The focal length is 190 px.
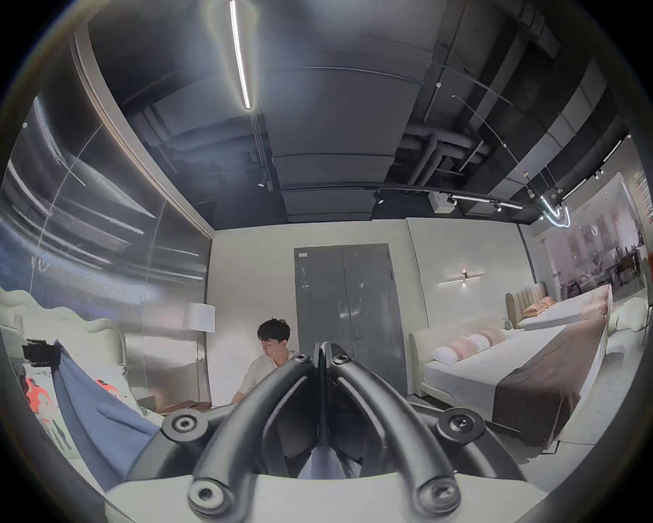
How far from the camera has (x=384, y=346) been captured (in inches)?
96.21

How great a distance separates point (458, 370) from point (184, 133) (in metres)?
4.417

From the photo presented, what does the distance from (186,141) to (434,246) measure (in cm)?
420.7

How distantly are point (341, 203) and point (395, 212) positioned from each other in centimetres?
113.0

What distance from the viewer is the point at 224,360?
2.192 m

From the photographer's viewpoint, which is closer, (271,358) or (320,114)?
(271,358)

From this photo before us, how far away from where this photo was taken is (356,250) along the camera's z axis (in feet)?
9.490

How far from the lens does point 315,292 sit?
2.656m

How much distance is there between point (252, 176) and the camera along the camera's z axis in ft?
10.093

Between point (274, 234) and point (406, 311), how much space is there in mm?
2309

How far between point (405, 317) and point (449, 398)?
4.362 feet

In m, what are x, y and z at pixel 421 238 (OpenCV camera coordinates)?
(1.602, -0.405, 3.001)

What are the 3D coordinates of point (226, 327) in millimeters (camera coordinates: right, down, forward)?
(-1394, 903, 2375)

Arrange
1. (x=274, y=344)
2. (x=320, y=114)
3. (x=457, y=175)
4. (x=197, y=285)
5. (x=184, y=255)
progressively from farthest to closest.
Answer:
(x=457, y=175)
(x=197, y=285)
(x=184, y=255)
(x=320, y=114)
(x=274, y=344)

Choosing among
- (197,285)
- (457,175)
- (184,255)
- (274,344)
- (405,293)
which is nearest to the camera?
(274,344)

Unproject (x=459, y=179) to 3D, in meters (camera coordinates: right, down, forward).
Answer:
(2.910, -1.808, 3.320)

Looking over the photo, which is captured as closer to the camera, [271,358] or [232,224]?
[271,358]

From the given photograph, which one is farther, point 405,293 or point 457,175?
point 457,175

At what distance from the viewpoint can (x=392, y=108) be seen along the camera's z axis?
1.264 metres

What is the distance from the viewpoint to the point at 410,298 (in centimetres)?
267.9

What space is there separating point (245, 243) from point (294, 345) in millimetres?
1686

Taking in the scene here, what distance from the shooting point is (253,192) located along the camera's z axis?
10.466 ft

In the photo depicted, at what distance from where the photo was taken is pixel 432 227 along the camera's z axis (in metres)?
3.091
